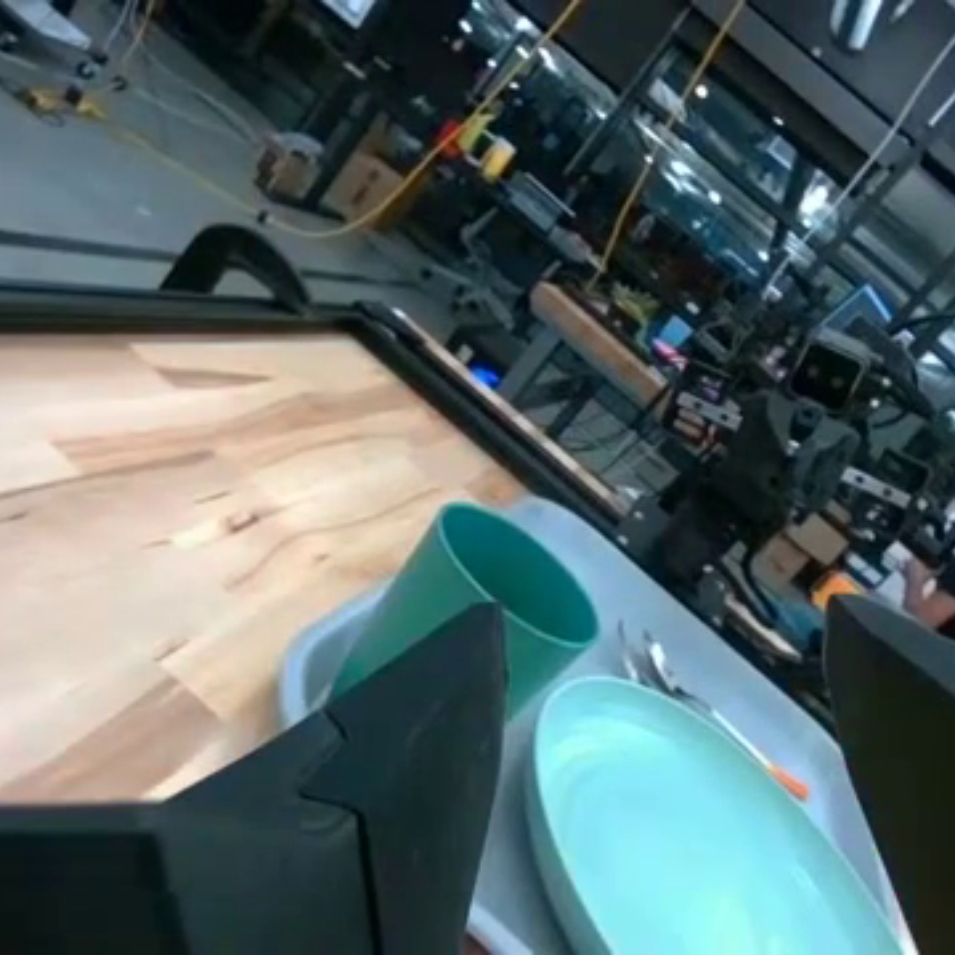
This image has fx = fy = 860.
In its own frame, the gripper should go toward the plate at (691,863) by 4.5 cm to the right and 28.0 cm down.
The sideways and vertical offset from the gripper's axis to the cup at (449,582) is 5.8 cm to the left and 7.9 cm down.
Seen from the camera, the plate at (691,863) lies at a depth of 44.4 cm.
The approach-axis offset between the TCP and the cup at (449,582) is 17.4 cm.
